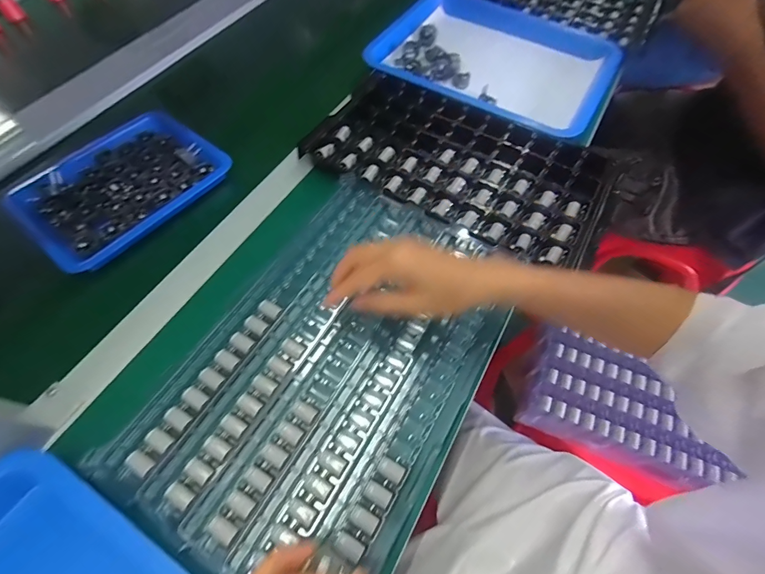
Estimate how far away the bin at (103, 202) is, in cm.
45.8
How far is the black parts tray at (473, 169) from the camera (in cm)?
45.3
